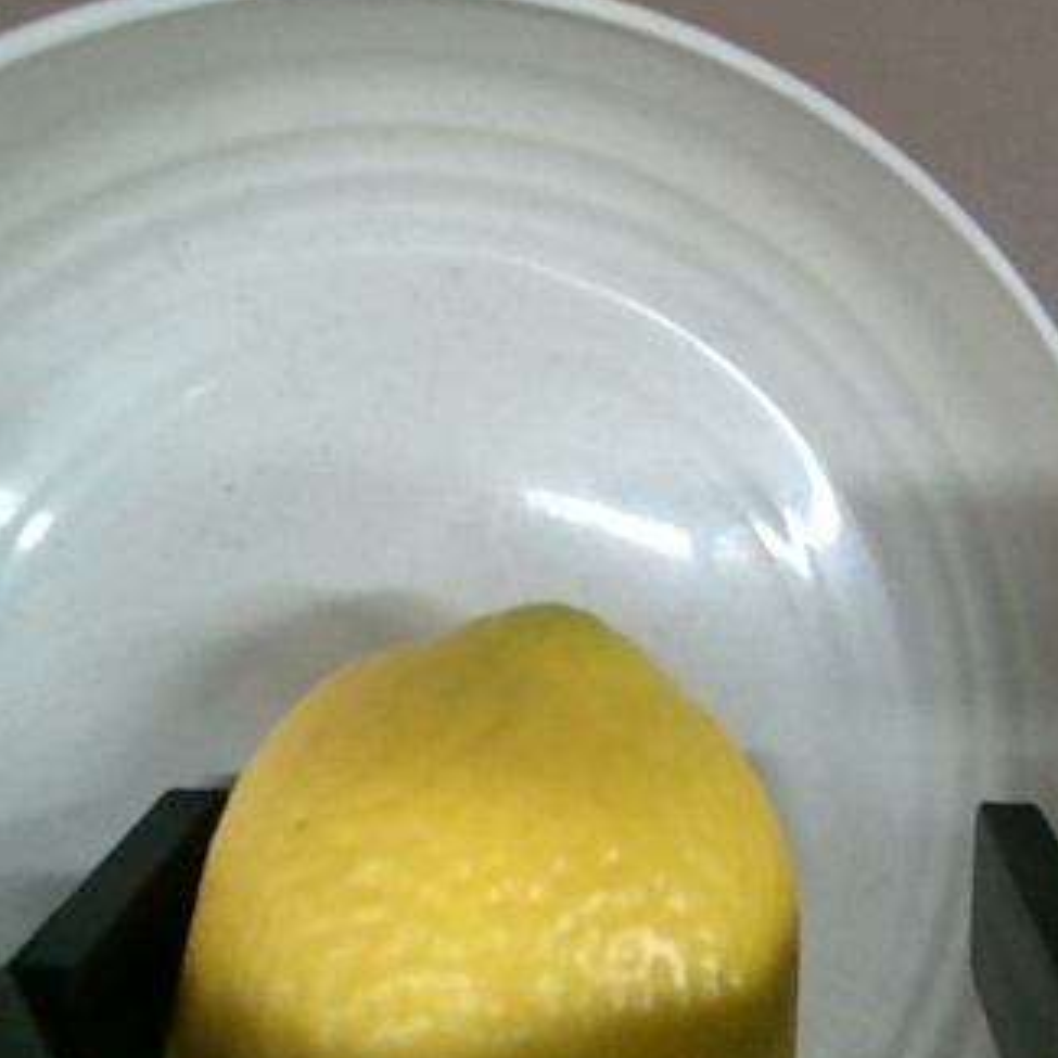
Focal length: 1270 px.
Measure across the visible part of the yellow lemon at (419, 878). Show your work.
Real size ≈ 5.7 cm
Endpoints: (203, 878), (792, 878)
Size in the image = 792 − 203 = 589 px
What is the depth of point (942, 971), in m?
0.17
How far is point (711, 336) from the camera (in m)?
0.17
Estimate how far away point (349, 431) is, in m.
0.16
